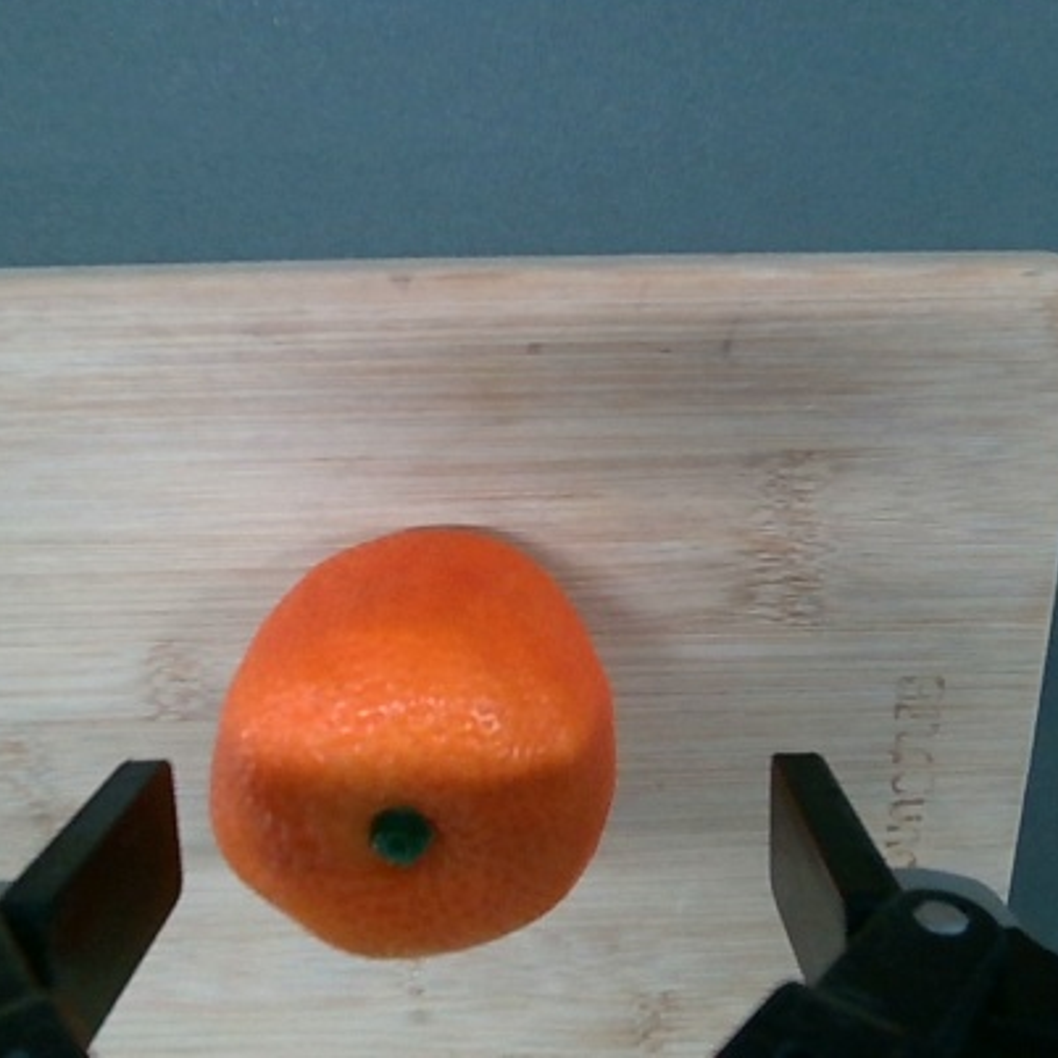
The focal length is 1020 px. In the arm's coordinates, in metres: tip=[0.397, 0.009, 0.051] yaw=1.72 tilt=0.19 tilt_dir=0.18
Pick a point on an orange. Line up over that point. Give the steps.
Orange: at (414, 756)
Going straight down, the gripper lands at: (478, 823)
Offset right in the image ≈ -0.008 m
Offset up in the image ≈ 0.017 m
Image right, in the arm's axes = (cos(yaw), sin(yaw)) = (cos(1.72), sin(1.72)) = (-0.149, 0.989)
Image up, in the arm's axes = (-sin(yaw), cos(yaw)) = (-0.989, -0.149)
Move = offset right × image right + offset up × image up = -0.008 × (-0.149, 0.989) + 0.017 × (-0.989, -0.149) = (-0.016, -0.010) m
Target = tip + move = (0.397, 0.009) + (-0.016, -0.010) = (0.381, -0.001) m
Distance to move = √((-0.016)² + (-0.010)²) = 0.019 m
Lined up already (within 0.02 m)? 0.019 < 0.02, so yes
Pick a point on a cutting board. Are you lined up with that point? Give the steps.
Cutting board: at (11, 506)
Going straight down, the gripper lands at: (478, 823)
Offset right in the image ≈ -0.091 m
Offset up in the image ≈ 0.040 m
Image right, in the arm's axes = (cos(yaw), sin(yaw)) = (cos(1.72), sin(1.72)) = (-0.149, 0.989)
Image up, in the arm's axes = (-sin(yaw), cos(yaw)) = (-0.989, -0.149)
Move = offset right × image right + offset up × image up = -0.091 × (-0.149, 0.989) + 0.040 × (-0.989, -0.149) = (-0.026, -0.096) m
Target = tip + move = (0.397, 0.009) + (-0.026, -0.096) = (0.371, -0.087) m
Distance to move = √((-0.026)² + (-0.096)²) = 0.099 m
Lined up (within 0.02 m)? 0.099 ≥ 0.02, so no
